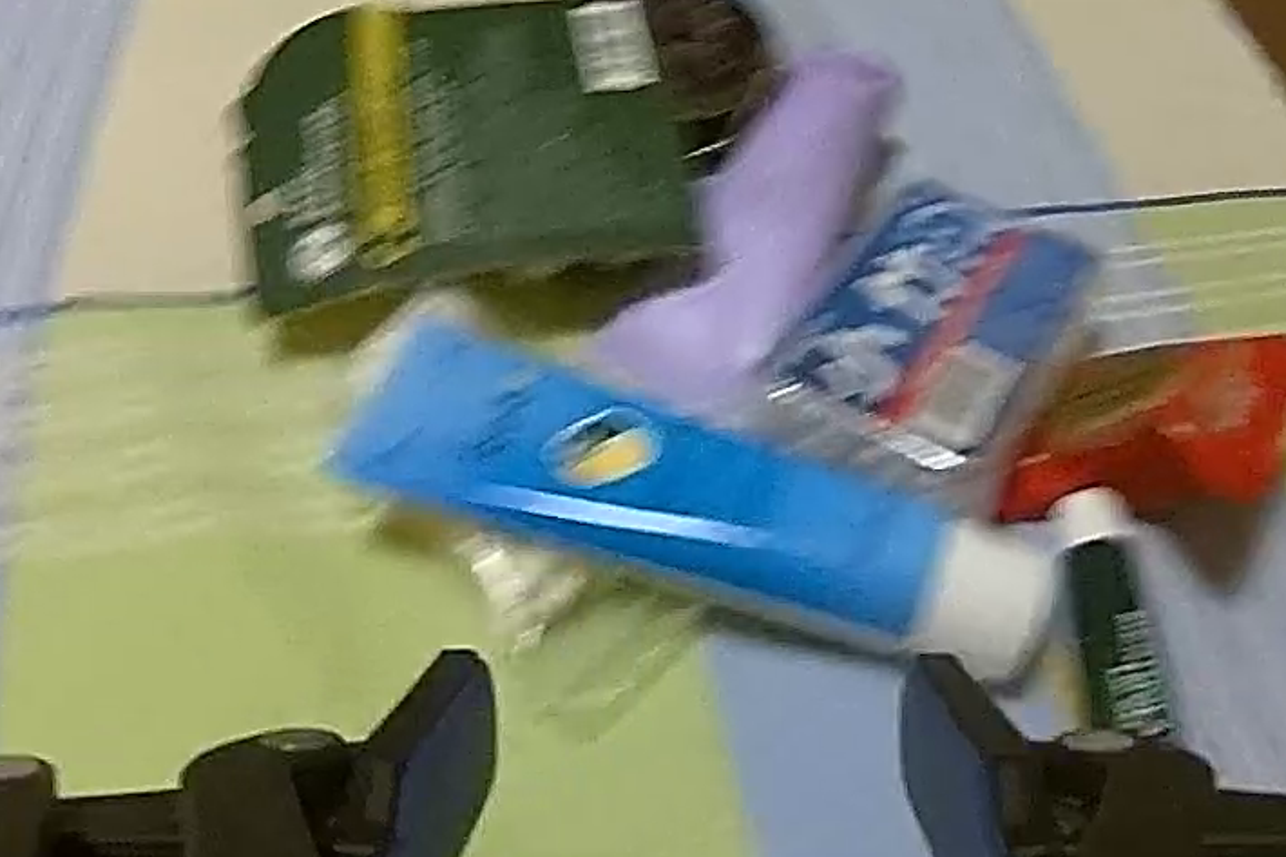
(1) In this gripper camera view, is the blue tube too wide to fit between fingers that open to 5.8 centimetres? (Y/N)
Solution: N
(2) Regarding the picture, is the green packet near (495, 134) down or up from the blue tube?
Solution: up
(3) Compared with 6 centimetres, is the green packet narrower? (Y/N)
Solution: N
